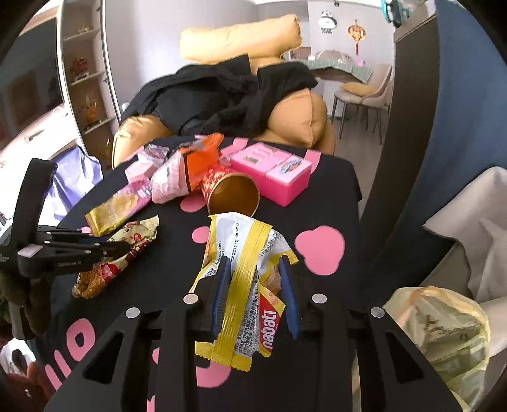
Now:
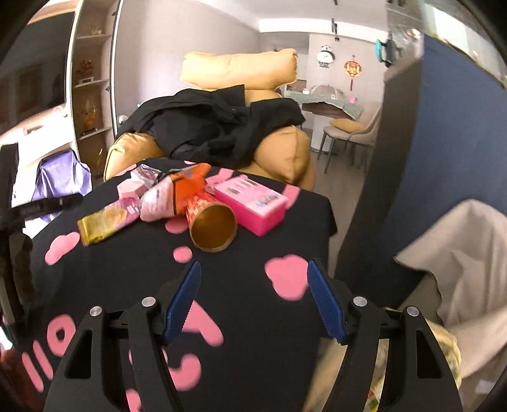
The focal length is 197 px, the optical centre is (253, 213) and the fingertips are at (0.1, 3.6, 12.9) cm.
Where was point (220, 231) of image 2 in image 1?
[241, 205]
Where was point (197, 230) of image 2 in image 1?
[216, 206]
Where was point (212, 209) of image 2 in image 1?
[230, 181]
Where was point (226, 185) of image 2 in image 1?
[243, 154]
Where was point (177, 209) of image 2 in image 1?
[191, 185]
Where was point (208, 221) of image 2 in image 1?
[227, 195]
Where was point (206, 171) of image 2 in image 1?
[219, 142]
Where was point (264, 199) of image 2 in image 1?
[286, 166]
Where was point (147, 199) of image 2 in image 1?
[157, 179]
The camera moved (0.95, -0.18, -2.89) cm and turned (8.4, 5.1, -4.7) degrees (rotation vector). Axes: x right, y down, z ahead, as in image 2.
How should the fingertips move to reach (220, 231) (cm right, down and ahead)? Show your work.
Same point in image 1: (241, 205)
Lens distortion: small
Corrected for the turn = (241, 205) rotated by (-8.4, -5.1, 4.7) degrees = (223, 232)
Disparity in x = 223 - 220 = 3 px, too small to triangulate
Depth ≈ 27.7 cm
Right of the camera ≈ -4.8 cm
Down from the camera ≈ 2.6 cm
Offset = (right, down, depth) - fingertips = (-4.8, 2.6, 27.7) - (0.1, 3.6, 12.9) = (-4.9, -1.0, 14.8) cm
Would the fingertips close on that exact spot? no
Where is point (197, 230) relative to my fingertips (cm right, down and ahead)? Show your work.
Same point in image 1: (216, 206)
Lens distortion: small
Corrected for the turn = (216, 206) rotated by (-8.4, -5.1, 4.7) degrees = (197, 231)
Disparity in y = 231 - 230 = 1 px, too small to triangulate
Depth ≈ 26.4 cm
Right of the camera ≈ -7.7 cm
Down from the camera ≈ 2.4 cm
Offset = (right, down, depth) - fingertips = (-7.7, 2.4, 26.4) - (0.1, 3.6, 12.9) = (-7.8, -1.2, 13.5) cm
Would the fingertips close on that exact spot? no
